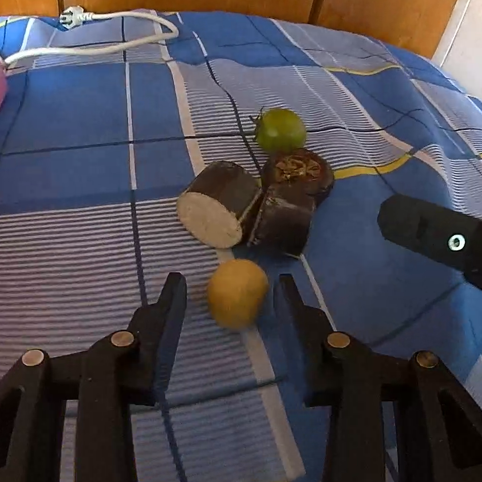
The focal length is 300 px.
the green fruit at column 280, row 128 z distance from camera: 7 inches
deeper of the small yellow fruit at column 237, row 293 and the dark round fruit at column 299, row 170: The dark round fruit
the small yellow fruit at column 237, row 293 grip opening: 1 inch
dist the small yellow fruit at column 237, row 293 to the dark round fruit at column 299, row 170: 3 inches
